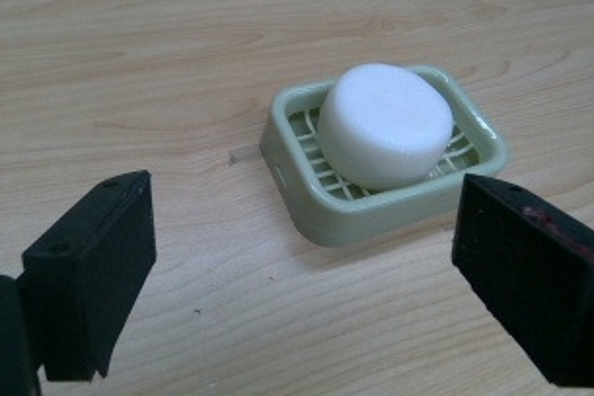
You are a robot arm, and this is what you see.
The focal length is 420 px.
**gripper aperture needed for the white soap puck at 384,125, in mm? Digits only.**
64

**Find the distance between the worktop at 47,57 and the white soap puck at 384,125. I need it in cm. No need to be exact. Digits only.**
21

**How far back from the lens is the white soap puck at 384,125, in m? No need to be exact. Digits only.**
0.20

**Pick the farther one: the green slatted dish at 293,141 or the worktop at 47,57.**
worktop

